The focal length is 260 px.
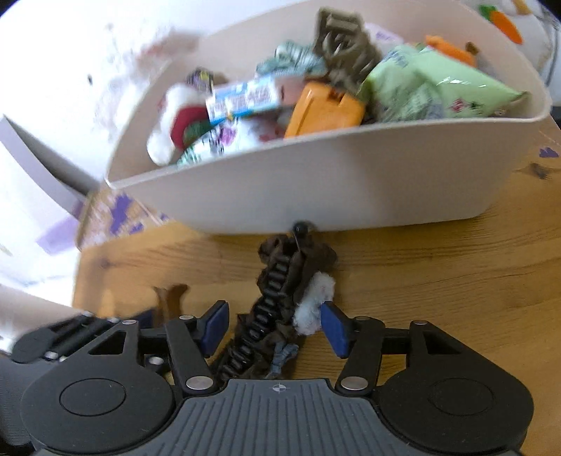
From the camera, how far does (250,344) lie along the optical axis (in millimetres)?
132

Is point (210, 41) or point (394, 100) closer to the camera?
point (394, 100)

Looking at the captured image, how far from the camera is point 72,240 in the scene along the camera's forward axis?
1.540 ft

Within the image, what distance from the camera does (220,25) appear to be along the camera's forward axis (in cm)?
22.6

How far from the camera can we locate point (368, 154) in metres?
0.09

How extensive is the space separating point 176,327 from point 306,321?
0.234ft

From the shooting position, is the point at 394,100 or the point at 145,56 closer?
the point at 394,100

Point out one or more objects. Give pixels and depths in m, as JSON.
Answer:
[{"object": "pale fluffy tuft", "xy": [314, 305], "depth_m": 0.137}]

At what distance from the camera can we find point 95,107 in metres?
0.20

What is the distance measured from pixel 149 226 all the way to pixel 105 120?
140mm

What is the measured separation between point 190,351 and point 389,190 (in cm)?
11.4

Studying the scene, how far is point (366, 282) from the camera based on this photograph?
176 mm

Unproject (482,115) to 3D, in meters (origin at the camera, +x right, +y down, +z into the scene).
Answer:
(0.112, -0.072, 0.098)

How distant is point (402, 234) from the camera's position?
0.581 ft

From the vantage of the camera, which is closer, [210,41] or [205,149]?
[205,149]

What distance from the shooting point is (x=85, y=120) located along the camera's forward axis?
0.32m

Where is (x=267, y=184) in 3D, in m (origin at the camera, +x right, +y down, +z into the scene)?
(-0.006, -0.029, 0.122)

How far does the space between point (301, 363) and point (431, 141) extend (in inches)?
6.27
